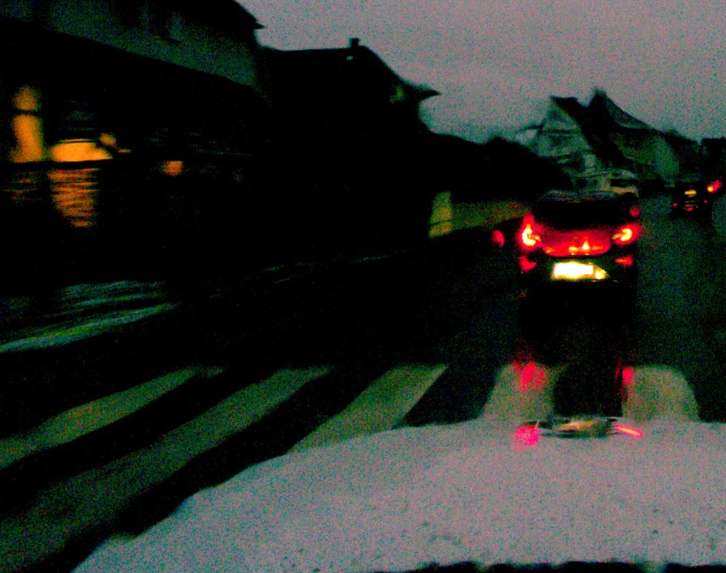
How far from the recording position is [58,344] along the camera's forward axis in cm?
796

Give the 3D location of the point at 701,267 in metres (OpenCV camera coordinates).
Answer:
(5.85, -0.19, 9.99)

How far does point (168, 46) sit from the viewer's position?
1884 centimetres

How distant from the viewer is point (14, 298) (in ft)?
39.6

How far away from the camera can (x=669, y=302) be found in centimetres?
731

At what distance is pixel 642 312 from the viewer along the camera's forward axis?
7.02 meters

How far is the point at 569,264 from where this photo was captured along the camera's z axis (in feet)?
24.5

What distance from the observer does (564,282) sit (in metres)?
7.50

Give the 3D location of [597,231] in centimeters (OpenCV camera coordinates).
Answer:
(286, -60, 736)

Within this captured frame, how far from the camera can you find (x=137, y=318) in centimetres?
910

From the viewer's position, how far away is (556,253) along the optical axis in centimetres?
752
